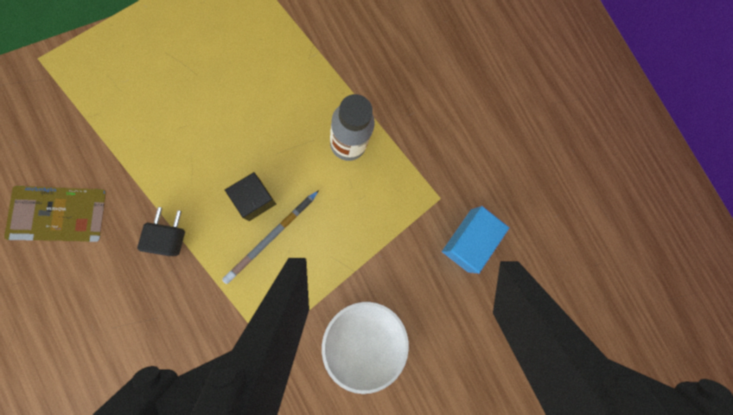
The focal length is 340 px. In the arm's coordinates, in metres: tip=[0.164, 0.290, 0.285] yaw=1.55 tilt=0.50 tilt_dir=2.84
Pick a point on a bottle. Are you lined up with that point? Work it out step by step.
Bottle: pixel (352, 127)
Spot straight below the gripper: (347, 266)
Gap right in the picture: about -0.005 m
Gap up in the picture: about 0.125 m
Picture right, in the arm's axes = (cos(yaw), sin(yaw)) = (cos(1.55), sin(1.55)) = (0.021, 1.000)
Picture up, in the arm's axes = (-sin(yaw), cos(yaw)) = (-1.000, 0.021)
Move = gap right * picture right + gap up * picture up = -0.005 * (0.021, 1.000) + 0.125 * (-1.000, 0.021) = (-0.125, -0.002) m
Goal = tip + move = (0.164, 0.290) + (-0.125, -0.002) = (0.039, 0.288) m
Distance to move = sqrt((-0.125)^2 + (-0.002)^2) = 0.125 m
Lined up (within 0.02 m)? 0.125 >= 0.02, so no
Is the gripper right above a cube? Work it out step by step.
Cube: pixel (250, 197)
Spot straight below the gripper: (347, 266)
Gap right in the picture: about -0.100 m
Gap up in the picture: about 0.067 m
Picture right, in the arm's axes = (cos(yaw), sin(yaw)) = (cos(1.55), sin(1.55)) = (0.021, 1.000)
Picture up, in the arm's axes = (-sin(yaw), cos(yaw)) = (-1.000, 0.021)
Move = gap right * picture right + gap up * picture up = -0.100 * (0.021, 1.000) + 0.067 * (-1.000, 0.021) = (-0.069, -0.099) m
Goal = tip + move = (0.164, 0.290) + (-0.069, -0.099) = (0.095, 0.191) m
Distance to move = sqrt((-0.069)^2 + (-0.099)^2) = 0.121 m
Lined up (within 0.02 m)? 0.121 >= 0.02, so no
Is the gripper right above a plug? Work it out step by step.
Plug: pixel (162, 237)
Spot straight below the gripper: (347, 266)
Gap right in the picture: about -0.184 m
Gap up in the picture: about 0.026 m
Picture right, in the arm's axes = (cos(yaw), sin(yaw)) = (cos(1.55), sin(1.55)) = (0.021, 1.000)
Picture up, in the arm's axes = (-sin(yaw), cos(yaw)) = (-1.000, 0.021)
Move = gap right * picture right + gap up * picture up = -0.184 * (0.021, 1.000) + 0.026 * (-1.000, 0.021) = (-0.030, -0.183) m
Goal = tip + move = (0.164, 0.290) + (-0.030, -0.183) = (0.134, 0.107) m
Distance to move = sqrt((-0.030)^2 + (-0.183)^2) = 0.185 m
Lined up (within 0.02 m)? 0.185 >= 0.02, so no
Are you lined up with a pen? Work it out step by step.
Pen: pixel (269, 239)
Spot straight below the gripper: (347, 266)
Gap right in the picture: about -0.084 m
Gap up in the picture: about 0.027 m
Picture right, in the arm's axes = (cos(yaw), sin(yaw)) = (cos(1.55), sin(1.55)) = (0.021, 1.000)
Picture up, in the arm's axes = (-sin(yaw), cos(yaw)) = (-1.000, 0.021)
Move = gap right * picture right + gap up * picture up = -0.084 * (0.021, 1.000) + 0.027 * (-1.000, 0.021) = (-0.029, -0.083) m
Goal = tip + move = (0.164, 0.290) + (-0.029, -0.083) = (0.135, 0.207) m
Distance to move = sqrt((-0.029)^2 + (-0.083)^2) = 0.088 m
Lined up (within 0.02 m)? 0.088 >= 0.02, so no
